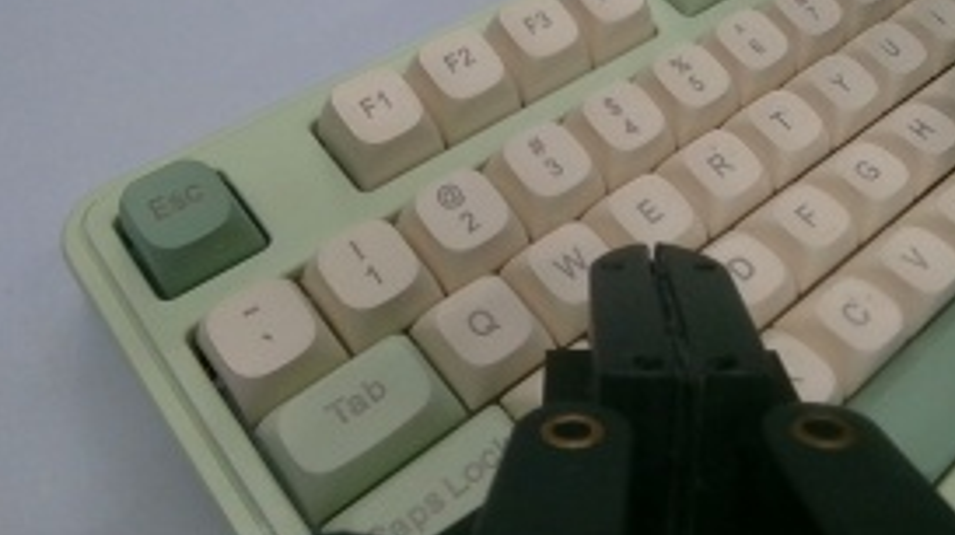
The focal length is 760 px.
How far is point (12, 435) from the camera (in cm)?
13.9
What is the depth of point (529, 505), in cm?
6.2
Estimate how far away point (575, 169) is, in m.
0.14
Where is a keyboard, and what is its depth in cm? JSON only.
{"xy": [725, 99], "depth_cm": 15.6}
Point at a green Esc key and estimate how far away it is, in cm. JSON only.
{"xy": [190, 229], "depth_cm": 12.3}
